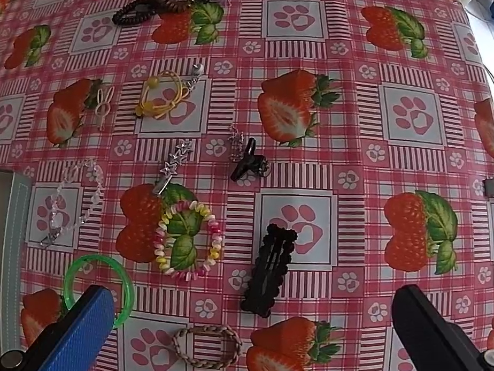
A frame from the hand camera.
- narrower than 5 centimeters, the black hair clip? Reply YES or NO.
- YES
